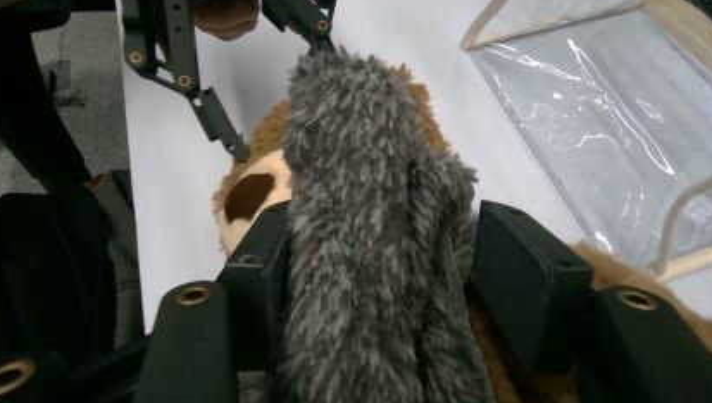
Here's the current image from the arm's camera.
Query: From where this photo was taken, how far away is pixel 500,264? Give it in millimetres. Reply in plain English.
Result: Close to 85 mm.
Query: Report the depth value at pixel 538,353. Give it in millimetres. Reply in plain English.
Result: The depth is 72 mm.
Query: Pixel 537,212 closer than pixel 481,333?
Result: no
